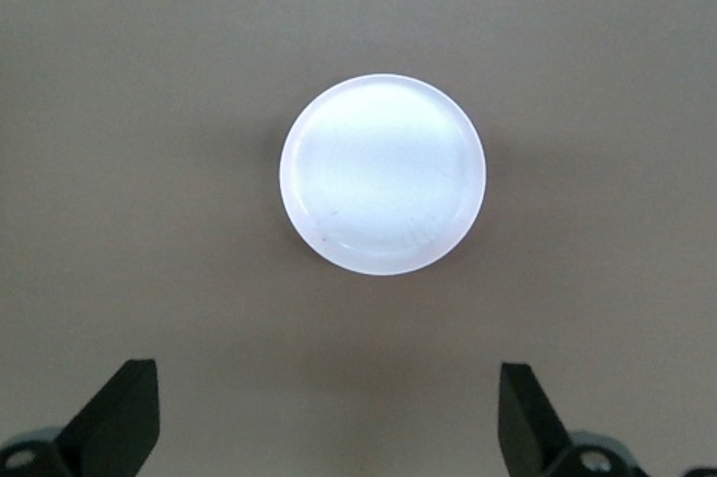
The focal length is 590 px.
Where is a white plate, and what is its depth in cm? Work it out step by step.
Position in the image: (384, 166)
Opposite edges: (280, 174), (484, 174)
Span in the image = 484 - 280 = 204 px
Real span ≈ 18.3 cm
Distance = focal length × real span / span in the image = 590 × 18.3 / 204 = 52.9 cm
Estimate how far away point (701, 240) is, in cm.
55.1
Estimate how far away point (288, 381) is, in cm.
58.1
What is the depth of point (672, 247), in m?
0.552
